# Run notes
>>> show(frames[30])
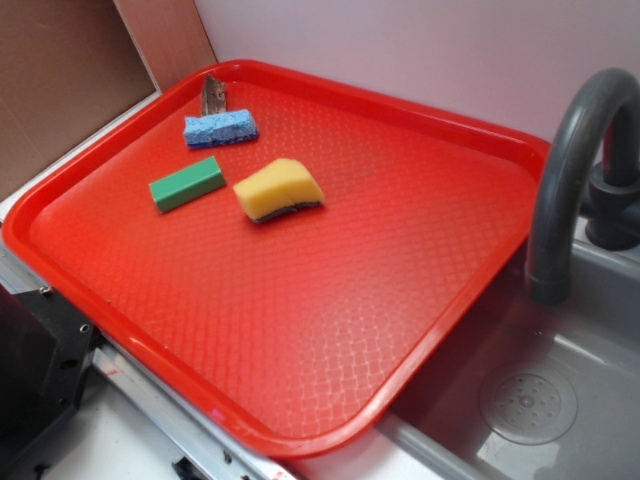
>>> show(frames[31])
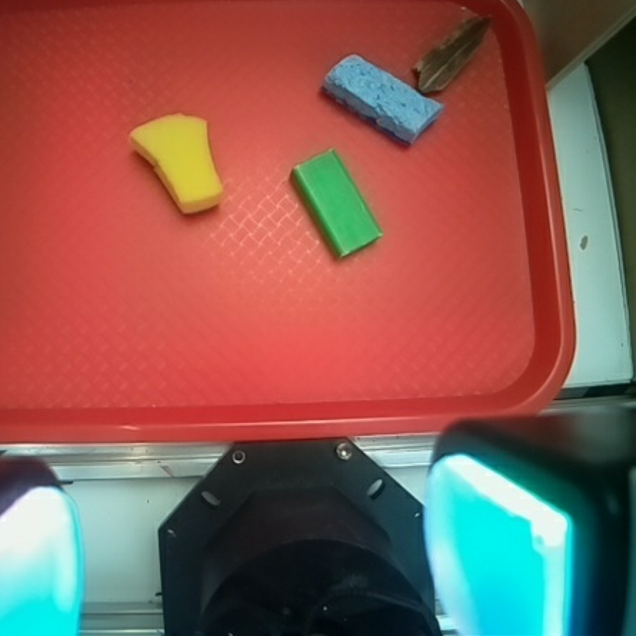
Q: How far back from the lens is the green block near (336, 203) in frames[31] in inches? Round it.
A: 11
